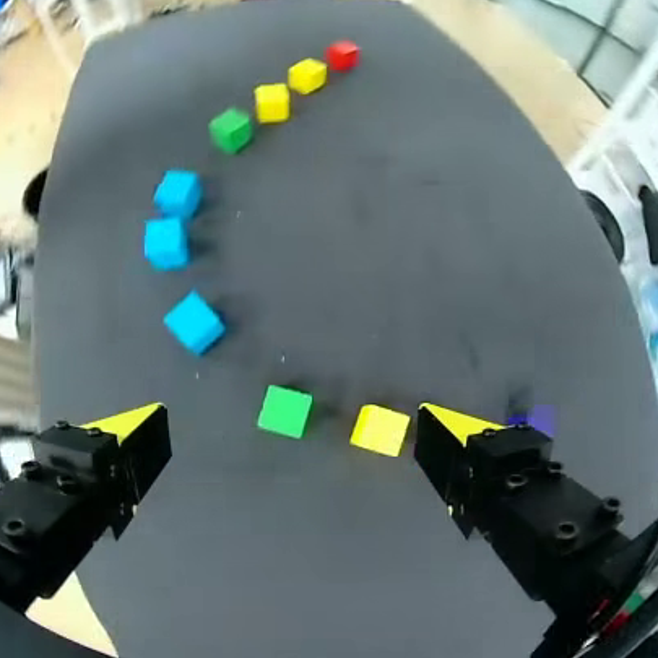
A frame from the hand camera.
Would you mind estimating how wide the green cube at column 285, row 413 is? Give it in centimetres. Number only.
3.1
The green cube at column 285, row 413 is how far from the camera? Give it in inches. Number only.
8.5
